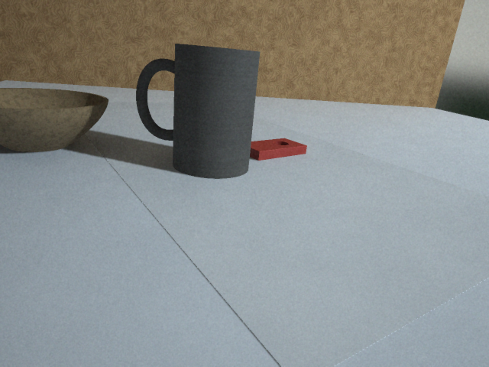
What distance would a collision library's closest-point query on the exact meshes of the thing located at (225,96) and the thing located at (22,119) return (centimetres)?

3.4

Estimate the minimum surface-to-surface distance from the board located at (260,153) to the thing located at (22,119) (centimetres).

13.5

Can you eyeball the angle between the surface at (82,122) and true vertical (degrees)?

35

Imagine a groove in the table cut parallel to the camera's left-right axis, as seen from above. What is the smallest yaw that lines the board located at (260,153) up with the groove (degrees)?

38

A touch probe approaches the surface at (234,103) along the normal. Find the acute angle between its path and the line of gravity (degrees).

90

